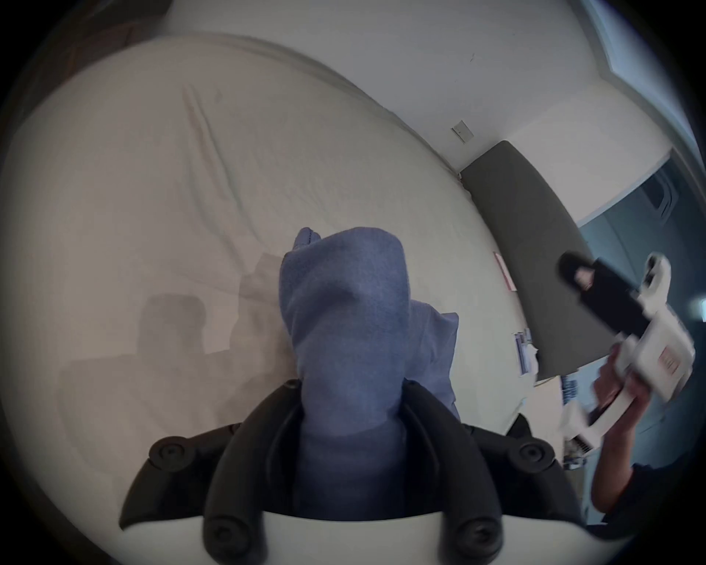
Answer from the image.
Tell me which of the point at column 221, row 438 and the point at column 314, row 200 sits nearer to the lens.

The point at column 221, row 438.

Tell me the distance from the viewpoint to the point at column 480, row 356. (in inches) No need to be exact.

14in.

Looking from the camera, how much further away is the point at column 365, row 194 than the point at column 289, row 414? (in inches) No need to be exact.

10in.

Can you tell how far the point at column 479, row 385 is from the camera? (in inches) No need to be exact.

12in.

What depth does the camera see the point at column 471, row 396 at? (in inches) No need to be exact.

11in.

Between the point at column 314, row 200 and the point at column 479, row 385, what's the distance? (in inches) No need to be exact.

16in.

how far the point at column 471, row 396 from the point at column 480, row 356
(in inches) No need to be exact.

4in.

